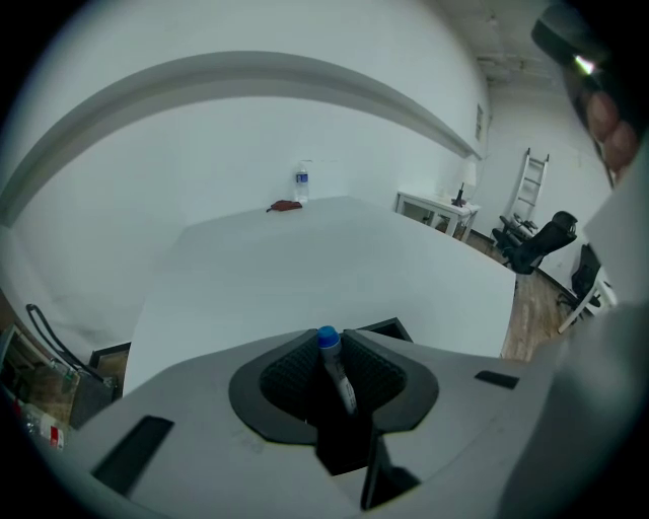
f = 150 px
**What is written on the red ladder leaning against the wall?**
The ladder isn't red; it's white or silver, with no visible writing.

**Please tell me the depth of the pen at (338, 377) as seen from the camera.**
101 millimeters

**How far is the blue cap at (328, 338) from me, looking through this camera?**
99 millimeters

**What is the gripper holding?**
A marker or pen with a blue cap.

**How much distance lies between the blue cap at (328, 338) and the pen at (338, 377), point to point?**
39 millimeters

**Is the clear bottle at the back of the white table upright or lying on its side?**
Upright.

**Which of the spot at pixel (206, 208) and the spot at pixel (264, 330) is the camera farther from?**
the spot at pixel (206, 208)

